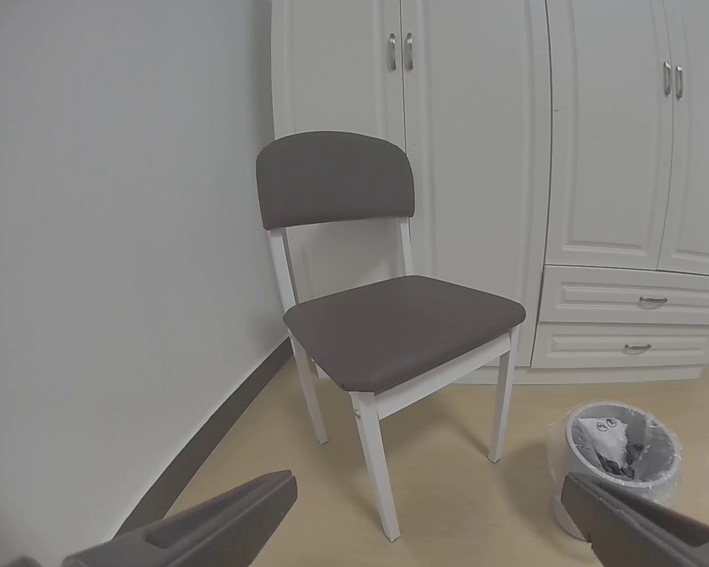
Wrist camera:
What depth does the camera see the spot at pixel (196, 406) at?
Answer:
821mm.
Determine whether the spot at pixel (251, 471) is located at a distance greater than 430mm from the camera. Reply YES or NO.
Answer:
YES.
Depth to the spot at pixel (575, 437), please.
Answer:
401mm.
distance camera the spot at pixel (572, 158)
Answer:
649mm.
Which one is deeper in the image, the spot at pixel (410, 463) or the spot at pixel (475, 275)?
Answer:
The spot at pixel (475, 275).
Depth estimate for the spot at pixel (552, 278), please.
Answer:
744mm.
What is the Euclidean distance between the spot at pixel (575, 437) and the spot at pixel (572, 158)?
Answer:
720mm.
